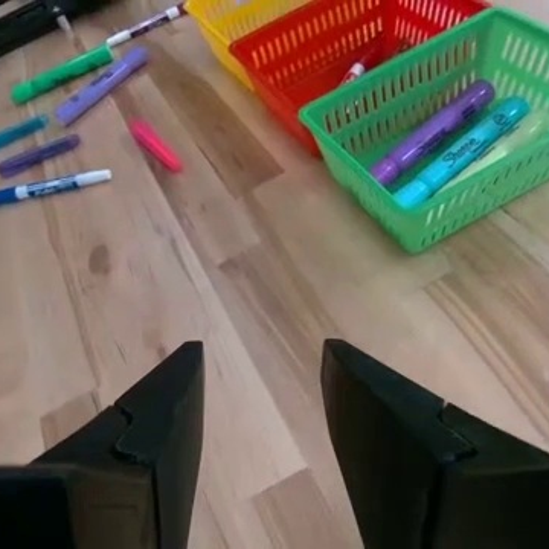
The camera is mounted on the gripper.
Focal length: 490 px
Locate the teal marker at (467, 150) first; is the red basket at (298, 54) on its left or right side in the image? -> left
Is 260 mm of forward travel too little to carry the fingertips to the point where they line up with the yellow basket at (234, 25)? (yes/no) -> Yes
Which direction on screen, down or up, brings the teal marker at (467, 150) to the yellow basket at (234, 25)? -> up
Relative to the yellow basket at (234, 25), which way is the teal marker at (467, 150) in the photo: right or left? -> right
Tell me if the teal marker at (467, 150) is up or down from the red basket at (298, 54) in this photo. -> down
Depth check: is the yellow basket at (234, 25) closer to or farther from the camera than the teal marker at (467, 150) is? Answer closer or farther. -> farther
